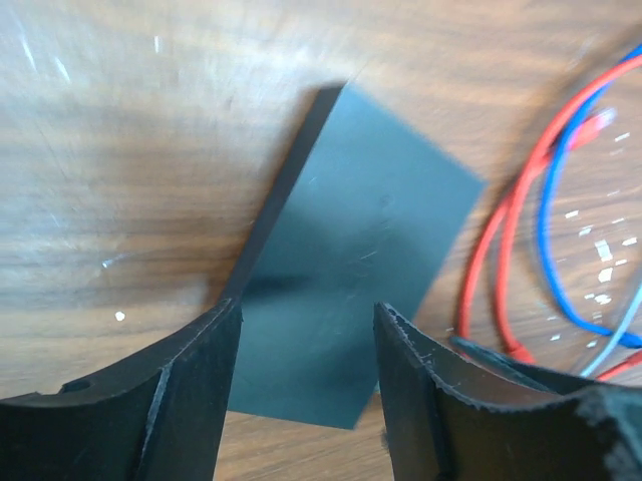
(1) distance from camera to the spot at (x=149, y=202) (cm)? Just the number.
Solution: 16.9
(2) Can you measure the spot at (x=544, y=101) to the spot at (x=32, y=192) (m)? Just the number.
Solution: 0.278
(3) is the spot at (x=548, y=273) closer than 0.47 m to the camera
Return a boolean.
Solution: true
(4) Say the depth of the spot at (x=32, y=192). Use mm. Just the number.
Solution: 150
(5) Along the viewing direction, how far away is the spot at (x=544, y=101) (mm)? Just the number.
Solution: 245
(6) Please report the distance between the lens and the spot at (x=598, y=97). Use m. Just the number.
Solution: 0.242
